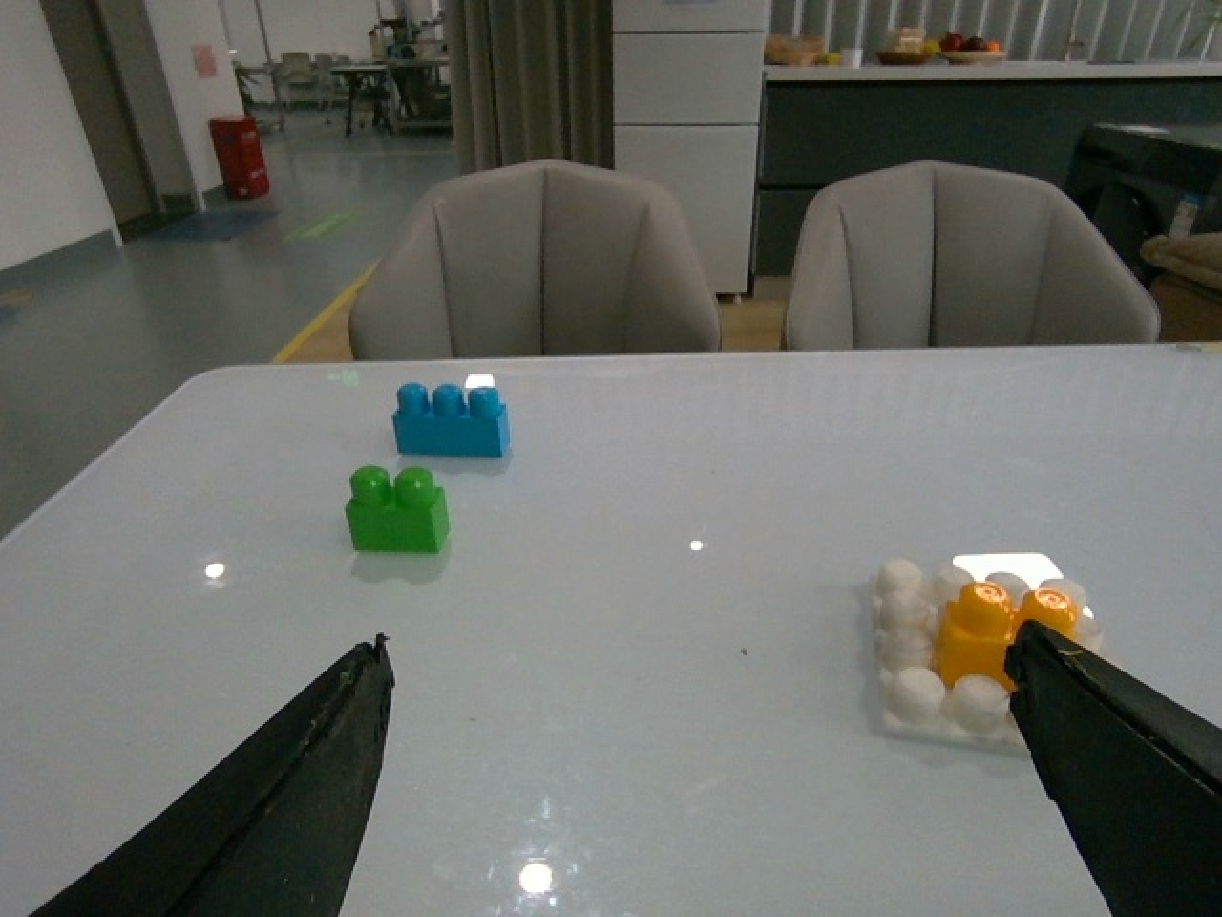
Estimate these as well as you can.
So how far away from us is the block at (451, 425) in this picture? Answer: 662 mm
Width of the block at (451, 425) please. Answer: 63 mm
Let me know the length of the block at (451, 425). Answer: 100 mm
